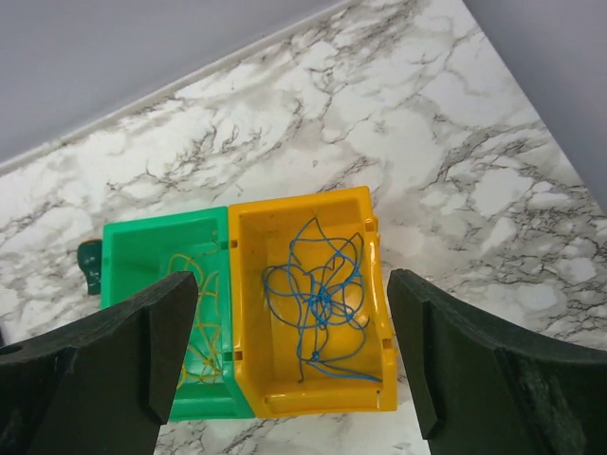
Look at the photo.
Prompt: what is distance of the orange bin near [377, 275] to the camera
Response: Approx. 283 mm

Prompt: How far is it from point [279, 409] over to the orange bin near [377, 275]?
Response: Approx. 138 mm

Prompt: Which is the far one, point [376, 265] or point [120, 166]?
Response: Point [120, 166]

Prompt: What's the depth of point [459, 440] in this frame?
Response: Approx. 84 mm

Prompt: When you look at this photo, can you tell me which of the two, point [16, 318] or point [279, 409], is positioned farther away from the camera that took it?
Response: Point [16, 318]

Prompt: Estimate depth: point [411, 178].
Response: Approx. 374 mm

